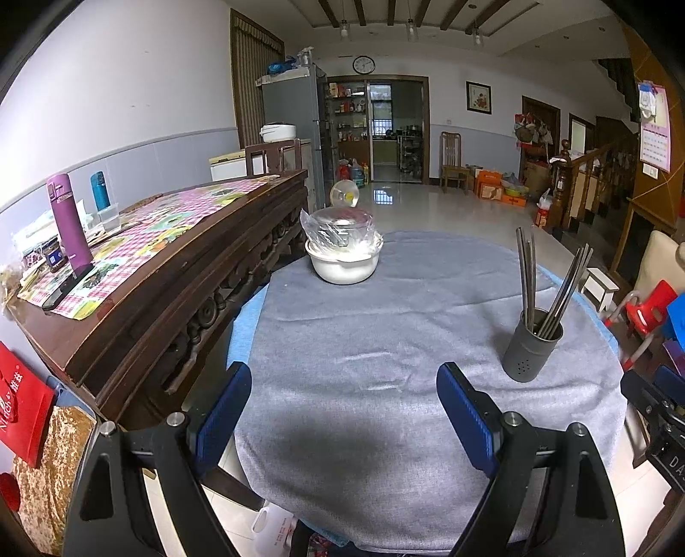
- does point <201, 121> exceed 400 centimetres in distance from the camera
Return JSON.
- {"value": false}
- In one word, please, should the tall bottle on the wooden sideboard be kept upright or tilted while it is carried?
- Upright
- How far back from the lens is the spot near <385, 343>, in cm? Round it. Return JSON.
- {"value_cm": 45}
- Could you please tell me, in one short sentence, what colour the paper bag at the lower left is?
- The bag is red.
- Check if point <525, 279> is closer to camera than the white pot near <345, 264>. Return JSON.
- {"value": true}
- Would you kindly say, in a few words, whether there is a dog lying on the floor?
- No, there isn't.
